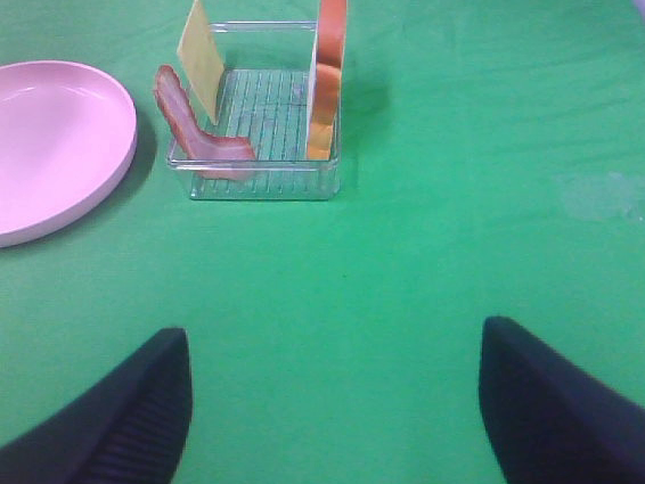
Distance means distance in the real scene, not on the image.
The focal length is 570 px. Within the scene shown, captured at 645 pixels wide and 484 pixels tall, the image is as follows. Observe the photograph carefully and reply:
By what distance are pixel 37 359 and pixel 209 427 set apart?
0.128 m

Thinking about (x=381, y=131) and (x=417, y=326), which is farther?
(x=381, y=131)

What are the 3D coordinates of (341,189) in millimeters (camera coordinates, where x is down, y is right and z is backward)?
(-43, 16, -467)

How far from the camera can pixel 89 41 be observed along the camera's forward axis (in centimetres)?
59.3

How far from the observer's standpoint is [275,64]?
0.565 meters

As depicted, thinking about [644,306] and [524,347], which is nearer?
[524,347]

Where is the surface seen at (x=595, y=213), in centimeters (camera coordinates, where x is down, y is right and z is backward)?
(-2.2, 21.3, -44.5)

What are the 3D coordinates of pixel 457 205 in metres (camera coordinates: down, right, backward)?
(-0.029, 0.108, -0.454)

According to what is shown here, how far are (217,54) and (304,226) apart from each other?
215 mm

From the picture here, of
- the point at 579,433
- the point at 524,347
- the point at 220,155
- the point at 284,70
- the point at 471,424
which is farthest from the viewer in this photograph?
the point at 284,70

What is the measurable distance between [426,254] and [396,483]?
0.533ft

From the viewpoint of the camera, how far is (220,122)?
1.696ft

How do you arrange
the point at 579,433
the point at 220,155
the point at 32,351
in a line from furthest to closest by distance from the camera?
the point at 220,155, the point at 32,351, the point at 579,433

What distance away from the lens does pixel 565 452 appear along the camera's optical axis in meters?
0.085

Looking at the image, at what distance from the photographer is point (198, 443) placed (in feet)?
1.153

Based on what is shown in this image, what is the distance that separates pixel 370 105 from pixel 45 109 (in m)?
0.299

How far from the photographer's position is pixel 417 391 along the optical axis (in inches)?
14.38

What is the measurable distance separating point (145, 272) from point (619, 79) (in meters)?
0.464

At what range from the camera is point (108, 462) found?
0.080 m

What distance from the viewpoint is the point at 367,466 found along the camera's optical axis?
0.340 meters

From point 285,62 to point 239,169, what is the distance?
0.178m

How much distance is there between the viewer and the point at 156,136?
509mm

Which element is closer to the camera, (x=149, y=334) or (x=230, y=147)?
(x=149, y=334)
